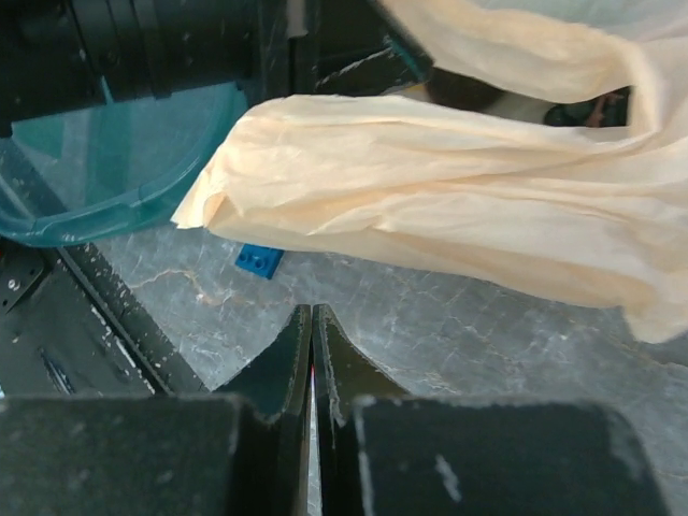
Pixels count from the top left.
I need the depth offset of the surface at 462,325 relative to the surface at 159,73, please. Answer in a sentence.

The surface at 462,325 is 15.1 cm farther back.

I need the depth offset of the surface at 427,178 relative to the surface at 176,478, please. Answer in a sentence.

The surface at 427,178 is 10.9 cm farther back.

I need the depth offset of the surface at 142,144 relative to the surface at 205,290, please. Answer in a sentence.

The surface at 142,144 is 7.8 cm farther back.

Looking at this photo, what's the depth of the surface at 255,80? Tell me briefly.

Approximately 17.6 cm.

